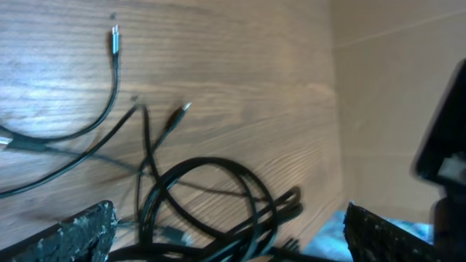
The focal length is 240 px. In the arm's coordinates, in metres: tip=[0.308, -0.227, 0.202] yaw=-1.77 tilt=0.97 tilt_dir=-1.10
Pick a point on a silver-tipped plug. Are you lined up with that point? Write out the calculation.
Silver-tipped plug: at (115, 33)
Where the gripper would land if lowered vertically: (73, 174)
Error right in the picture ~ 0.031 m
Error up in the picture ~ 0.160 m
Picture right, in the arm's axes = (cos(yaw), sin(yaw)) = (cos(-1.77), sin(-1.77)) = (-0.198, -0.980)
Picture up, in the arm's axes = (-sin(yaw), cos(yaw)) = (0.980, -0.198)
Move = error right * picture right + error up * picture up = 0.031 * (-0.198, -0.980) + 0.160 * (0.980, -0.198) = (0.151, -0.062) m
Goal = tip + move = (0.308, -0.227) + (0.151, -0.062) = (0.459, -0.289) m
Distance to move = sqrt(0.151**2 + (-0.062)**2) = 0.163 m
Lined up (within 0.02 m)? 0.163 >= 0.02, so no
